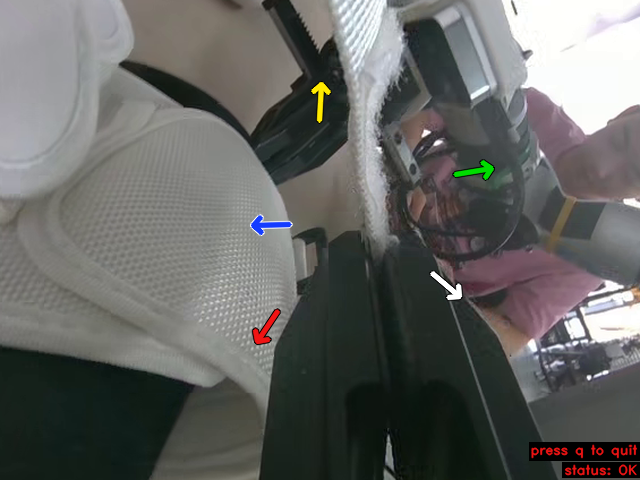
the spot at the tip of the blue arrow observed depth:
13.9 cm.
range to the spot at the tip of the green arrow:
26.9 cm.
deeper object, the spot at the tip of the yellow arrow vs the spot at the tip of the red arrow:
The spot at the tip of the yellow arrow.
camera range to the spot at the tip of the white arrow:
7.1 cm.
